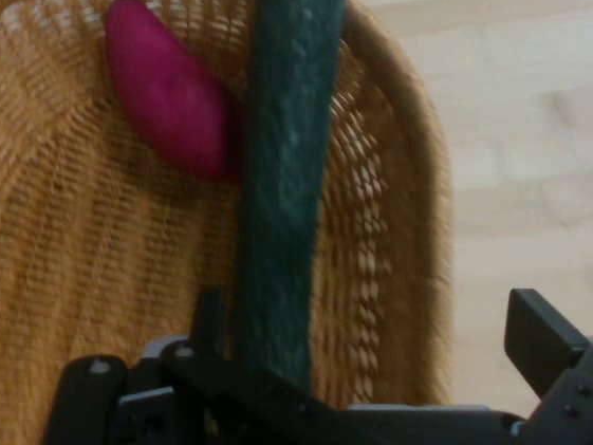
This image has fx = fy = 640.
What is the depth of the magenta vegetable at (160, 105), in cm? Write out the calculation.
Actual span: about 4.7 cm
Edges: (134, 130), (203, 66)
Span in pixels = sqrt((203 - 134)^2 + (130 - 66)^2) = 94 px
Distance from the camera = focal length * actual span / span in pixels = 640 * 4.7 / 94 = 32.0 cm
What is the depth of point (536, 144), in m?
0.348
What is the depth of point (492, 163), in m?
0.345
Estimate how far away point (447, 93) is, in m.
0.360
